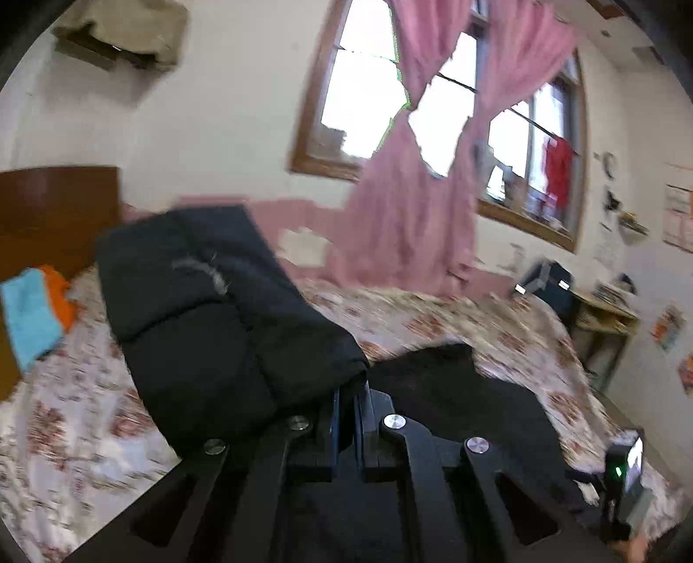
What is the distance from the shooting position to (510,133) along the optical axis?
111.8 centimetres

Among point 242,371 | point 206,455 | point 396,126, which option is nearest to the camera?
point 206,455

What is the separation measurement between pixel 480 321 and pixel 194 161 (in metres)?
1.445

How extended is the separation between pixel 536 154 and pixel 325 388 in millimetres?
1747

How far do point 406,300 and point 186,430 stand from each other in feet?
3.472

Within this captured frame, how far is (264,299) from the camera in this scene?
94 millimetres

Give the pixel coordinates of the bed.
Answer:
(76,417)

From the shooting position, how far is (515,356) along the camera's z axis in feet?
2.705

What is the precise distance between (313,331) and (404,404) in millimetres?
413

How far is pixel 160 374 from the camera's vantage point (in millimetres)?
68

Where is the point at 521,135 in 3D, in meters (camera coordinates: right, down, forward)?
(0.983, -0.844, 1.128)

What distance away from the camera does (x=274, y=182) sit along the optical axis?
3.535 feet

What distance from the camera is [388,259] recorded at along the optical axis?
3.781 ft

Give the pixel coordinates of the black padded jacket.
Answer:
(207,312)

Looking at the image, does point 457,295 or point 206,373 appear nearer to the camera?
point 206,373

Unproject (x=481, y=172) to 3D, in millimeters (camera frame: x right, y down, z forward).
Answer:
(678, -559, 1167)

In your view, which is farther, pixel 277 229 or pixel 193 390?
pixel 277 229

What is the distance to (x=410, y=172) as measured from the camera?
106.3 centimetres

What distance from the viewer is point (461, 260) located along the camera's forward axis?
1.146 metres
